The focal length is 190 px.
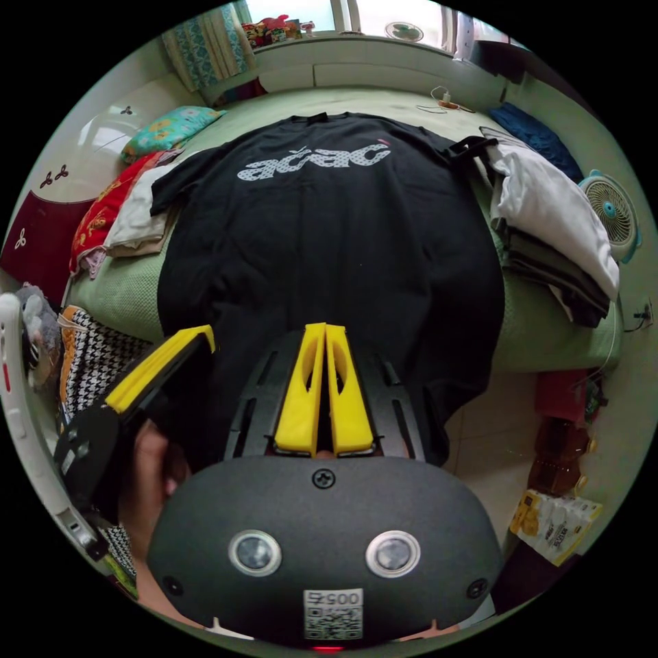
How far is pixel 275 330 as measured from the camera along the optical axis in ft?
0.659

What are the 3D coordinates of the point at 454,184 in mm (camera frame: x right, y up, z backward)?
(194, 235, -213)

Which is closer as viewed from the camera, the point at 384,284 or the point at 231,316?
the point at 384,284

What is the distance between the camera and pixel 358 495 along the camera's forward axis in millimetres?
40

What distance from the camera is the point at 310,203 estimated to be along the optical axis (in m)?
0.235

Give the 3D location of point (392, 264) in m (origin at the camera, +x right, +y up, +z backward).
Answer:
(0.063, 0.071, -0.186)

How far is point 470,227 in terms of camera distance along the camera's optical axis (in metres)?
0.191

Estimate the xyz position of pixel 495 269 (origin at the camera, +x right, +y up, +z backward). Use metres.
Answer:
(0.197, 0.076, -0.172)

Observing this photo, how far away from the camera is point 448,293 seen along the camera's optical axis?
0.182m

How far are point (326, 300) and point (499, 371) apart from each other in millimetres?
256

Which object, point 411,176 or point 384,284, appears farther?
point 411,176

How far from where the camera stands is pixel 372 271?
19.3 cm

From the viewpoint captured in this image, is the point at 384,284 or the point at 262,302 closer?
the point at 384,284

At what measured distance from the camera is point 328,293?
0.200 m

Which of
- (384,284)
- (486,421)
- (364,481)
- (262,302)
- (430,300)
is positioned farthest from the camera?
(486,421)

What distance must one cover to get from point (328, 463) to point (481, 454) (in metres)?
0.838

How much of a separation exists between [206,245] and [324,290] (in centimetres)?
21.3

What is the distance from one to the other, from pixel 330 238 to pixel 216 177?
31.2cm

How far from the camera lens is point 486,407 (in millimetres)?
546

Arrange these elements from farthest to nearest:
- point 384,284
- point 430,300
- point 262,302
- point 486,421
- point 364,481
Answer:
point 486,421
point 262,302
point 384,284
point 430,300
point 364,481

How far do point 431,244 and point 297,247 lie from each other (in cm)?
16.2

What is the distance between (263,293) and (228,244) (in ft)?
0.348

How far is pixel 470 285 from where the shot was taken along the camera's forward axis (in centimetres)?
17.9
